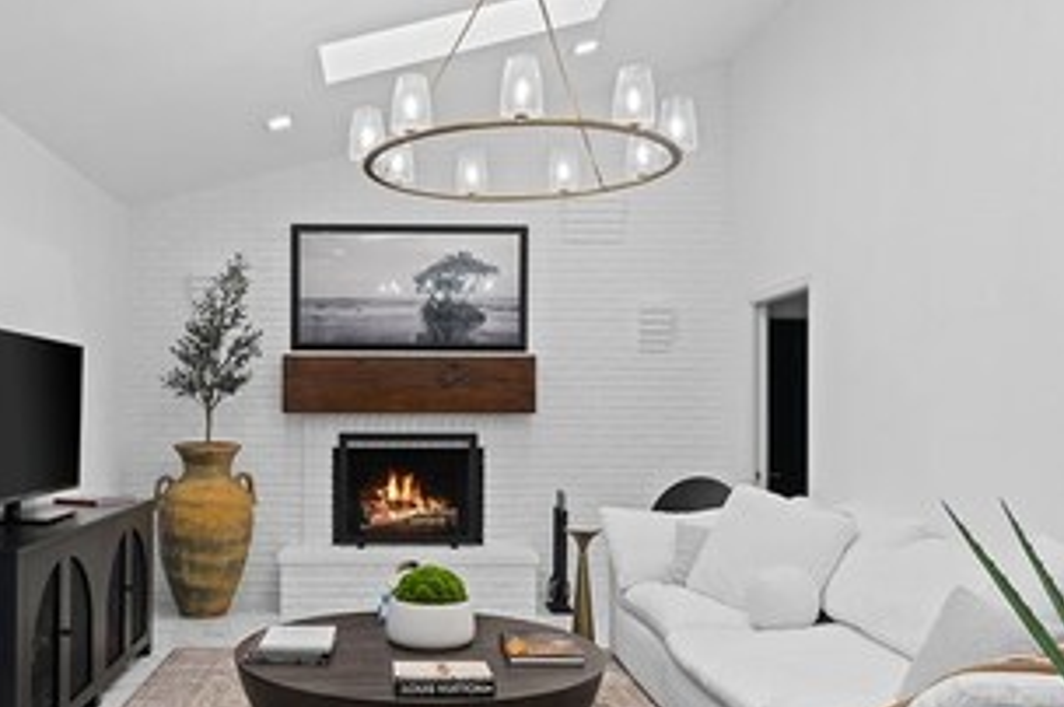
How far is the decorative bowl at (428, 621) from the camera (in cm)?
352.3
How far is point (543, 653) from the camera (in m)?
3.406
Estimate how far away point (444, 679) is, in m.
3.085
